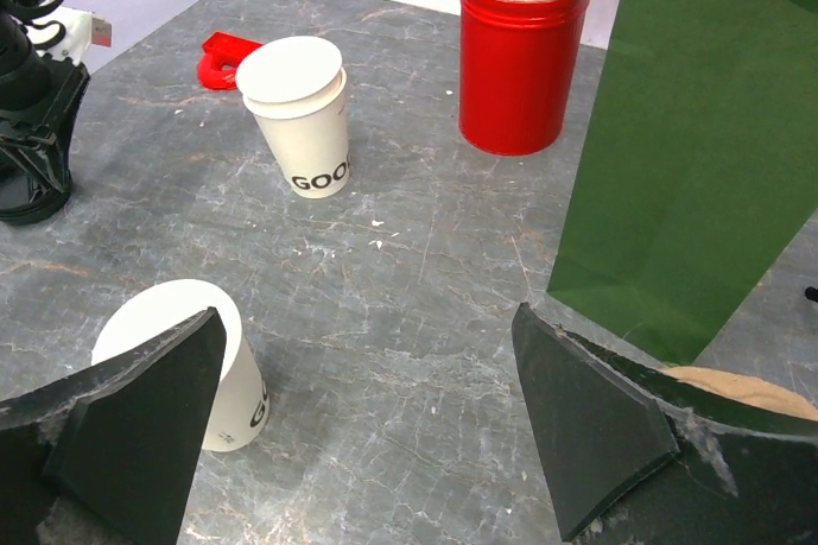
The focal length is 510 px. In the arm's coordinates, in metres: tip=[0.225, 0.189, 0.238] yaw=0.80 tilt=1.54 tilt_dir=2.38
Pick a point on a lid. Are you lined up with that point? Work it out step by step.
Lid: at (289, 69)
Going straight down, the gripper lands at: (412, 503)
Offset right in the image ≈ -0.080 m
Offset up in the image ≈ 0.302 m
Image right, in the arm's axes = (cos(yaw), sin(yaw)) = (cos(0.80), sin(0.80)) = (0.697, 0.717)
Image up, in the arm's axes = (-sin(yaw), cos(yaw)) = (-0.717, 0.697)
Move = offset right × image right + offset up × image up = -0.080 × (0.697, 0.717) + 0.302 × (-0.717, 0.697) = (-0.272, 0.153) m
Target = tip + move = (0.225, 0.189) + (-0.272, 0.153) = (-0.047, 0.342) m
Length of the move = √((-0.272)² + 0.153²) = 0.312 m
Lined up (within 0.02 m)? 0.312 ≥ 0.02, so no
